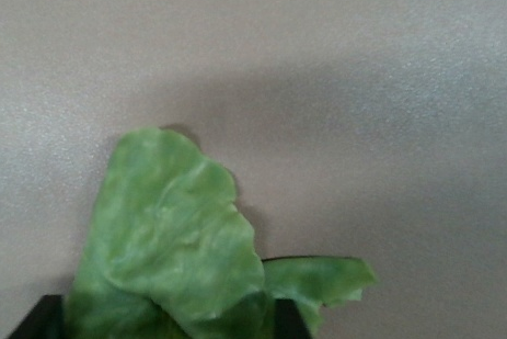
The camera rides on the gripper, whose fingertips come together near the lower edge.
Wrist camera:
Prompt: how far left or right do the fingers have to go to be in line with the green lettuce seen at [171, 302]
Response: Right: 0.2 centimeters.

